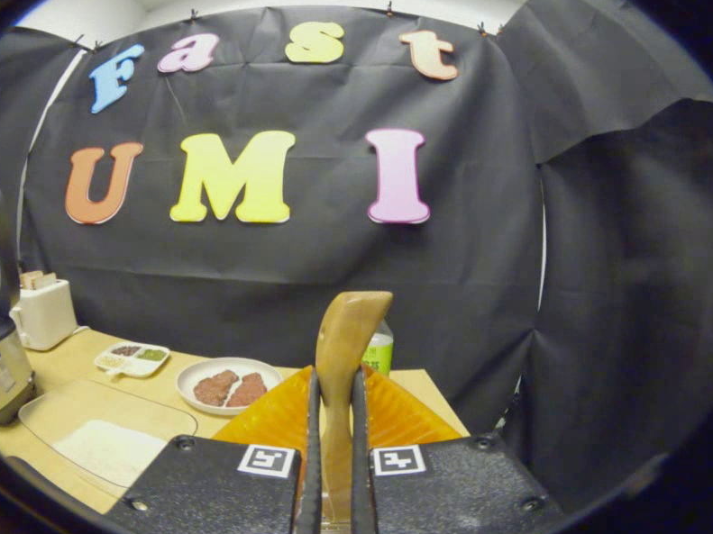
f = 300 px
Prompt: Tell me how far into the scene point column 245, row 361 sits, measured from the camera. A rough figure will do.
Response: Around 22 in

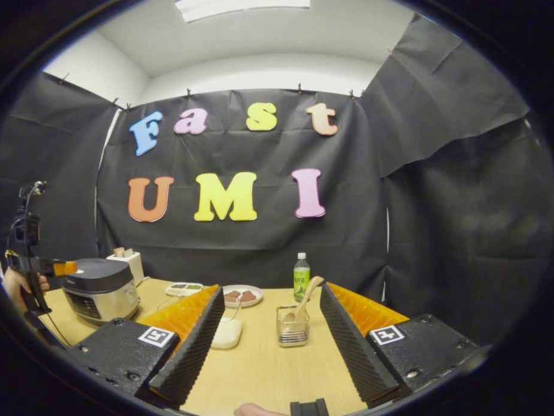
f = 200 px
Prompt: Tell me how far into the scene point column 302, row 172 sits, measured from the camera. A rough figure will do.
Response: Around 43 in

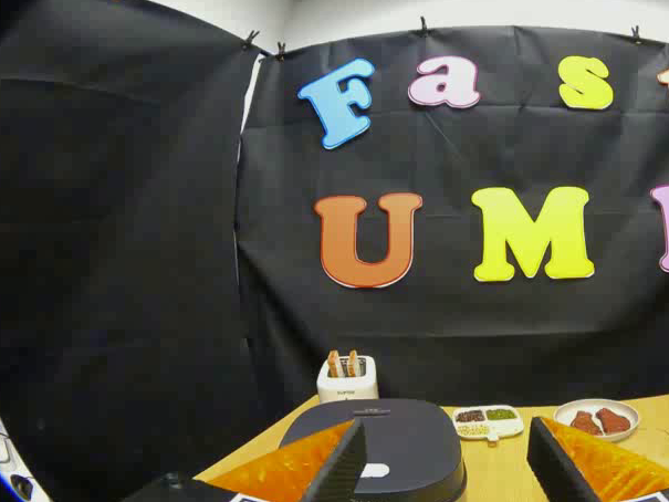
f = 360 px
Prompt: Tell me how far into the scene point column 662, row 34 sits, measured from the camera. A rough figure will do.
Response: Around 24 in

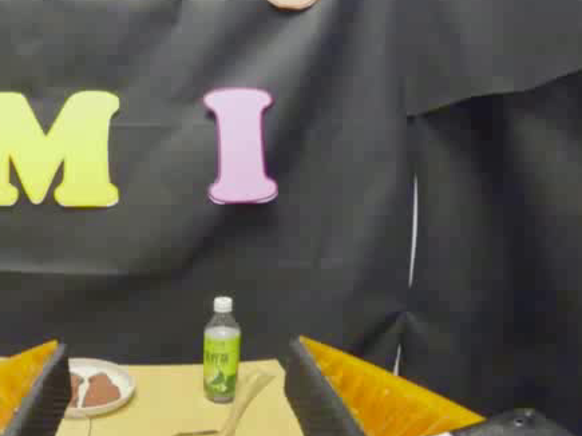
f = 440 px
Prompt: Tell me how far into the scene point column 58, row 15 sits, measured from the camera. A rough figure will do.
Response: Around 33 in

